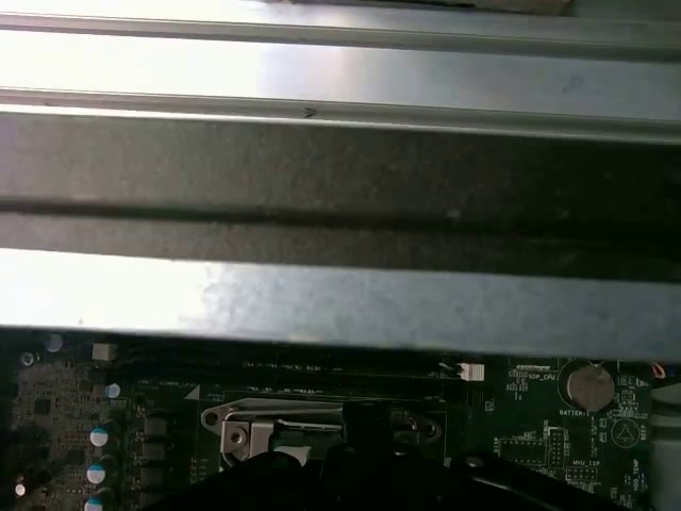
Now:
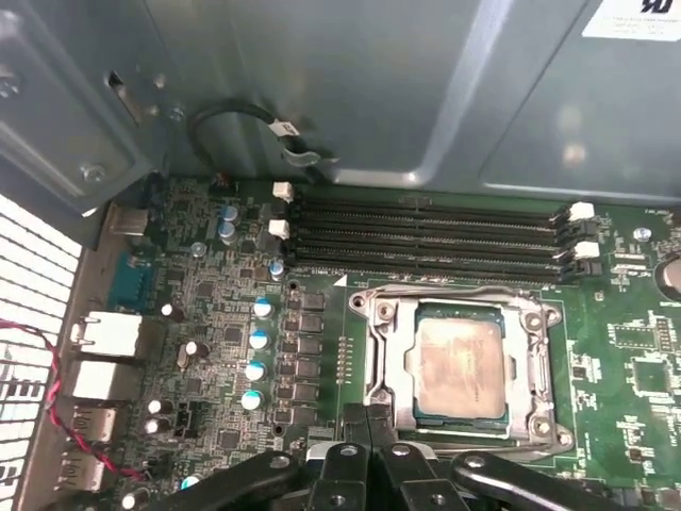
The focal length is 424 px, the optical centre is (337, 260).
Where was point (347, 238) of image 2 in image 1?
[199, 343]
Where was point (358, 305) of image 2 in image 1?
[210, 423]
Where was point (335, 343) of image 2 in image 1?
[187, 464]
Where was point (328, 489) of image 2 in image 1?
on the gripper
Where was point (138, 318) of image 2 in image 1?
out of view
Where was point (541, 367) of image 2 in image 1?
hidden
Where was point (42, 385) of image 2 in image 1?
out of view
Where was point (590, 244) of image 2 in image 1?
[474, 366]
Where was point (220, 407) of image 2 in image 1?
out of view
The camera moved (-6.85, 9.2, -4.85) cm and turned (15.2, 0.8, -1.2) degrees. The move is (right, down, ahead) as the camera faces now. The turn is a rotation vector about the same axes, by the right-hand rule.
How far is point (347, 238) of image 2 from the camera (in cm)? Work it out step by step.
Same point in image 1: (199, 343)
Lens distortion: small
Corrected for the turn = (199, 343) rotated by (-15.2, -0.8, 1.2) degrees = (176, 467)
Disparity in y = 467 - 238 = 229 px
Pixels from centre = 467 - 260 = 207 px
Depth = (focal length · move down - pixels from centre · move ahead) / disparity = (424 · 9.2 - 207 · (-4.85)) / 229 = (3900.8 - (-1003.95)) / 229 = 4904.75 / 229 = 21.4 cm
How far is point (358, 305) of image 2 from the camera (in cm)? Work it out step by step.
Same point in image 1: (210, 423)
Lens distortion: small
Corrected for the turn = (210, 423) rotated by (-15.2, -0.8, 1.2) degrees = (178, 568)
Disparity in y = 568 - 305 = 263 px
Pixels from centre = 568 - 260 = 308 px
Depth = (focal length · move down - pixels from centre · move ahead) / disparity = (424 · 9.2 - 308 · (-4.85)) / 263 = (3900.8 - (-1493.8)) / 263 = 5394.6 / 263 = 20.5 cm
